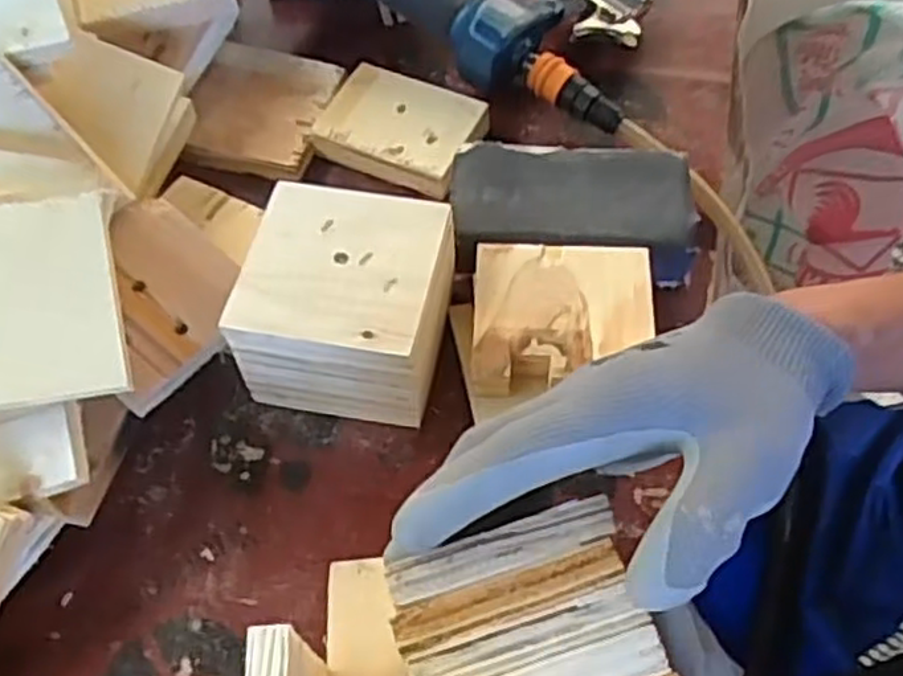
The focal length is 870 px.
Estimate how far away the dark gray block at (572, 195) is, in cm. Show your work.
Edge pixels: (448, 195), (694, 202)
Physical span ~ 14.1 cm
Span in the image = sqrt((694 - 448)**2 + (202 - 195)**2) = 246 px
Distance = focal length * physical span / span in the image = 870 * 14.1 / 246 = 49.9 cm
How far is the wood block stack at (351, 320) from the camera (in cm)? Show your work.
Edge pixels: (354, 190), (318, 413)
Physical span ~ 11.5 cm
Span in the image = sqrt((354 - 318)**2 + (413 - 190)**2) = 226 px
Distance = focal length * physical span / span in the image = 870 * 11.5 / 226 = 44.3 cm
